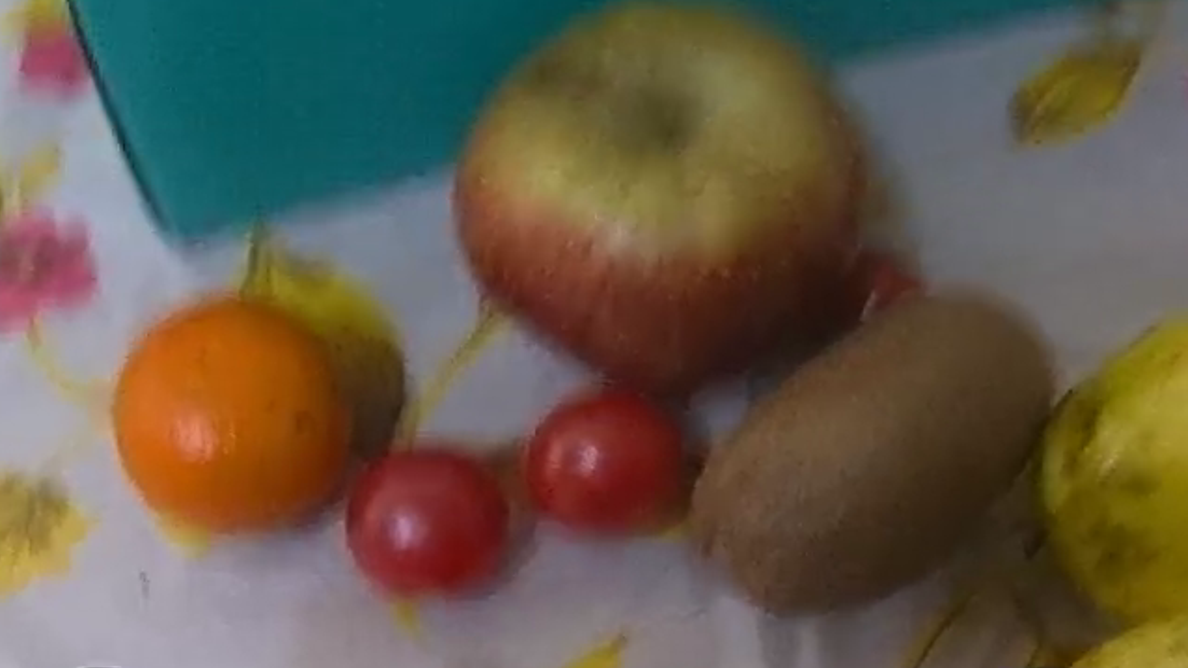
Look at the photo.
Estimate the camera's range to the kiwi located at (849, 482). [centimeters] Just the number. 20.5
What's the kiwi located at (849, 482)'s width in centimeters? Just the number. 3.8
